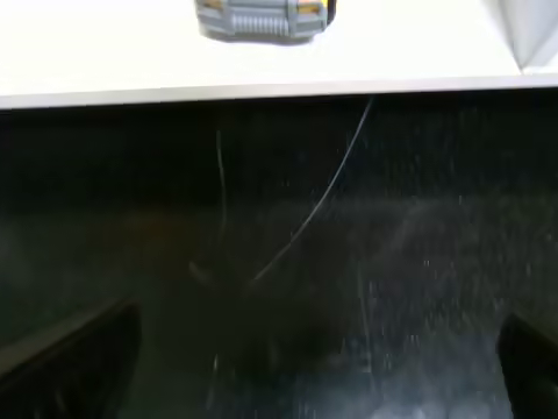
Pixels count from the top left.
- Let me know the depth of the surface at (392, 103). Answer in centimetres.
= 28.3
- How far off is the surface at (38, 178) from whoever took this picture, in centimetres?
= 28.0
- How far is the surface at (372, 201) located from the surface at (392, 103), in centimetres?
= 8.5
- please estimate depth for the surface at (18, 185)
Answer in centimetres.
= 27.9
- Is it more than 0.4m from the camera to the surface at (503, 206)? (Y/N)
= N
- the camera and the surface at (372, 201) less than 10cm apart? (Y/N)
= N
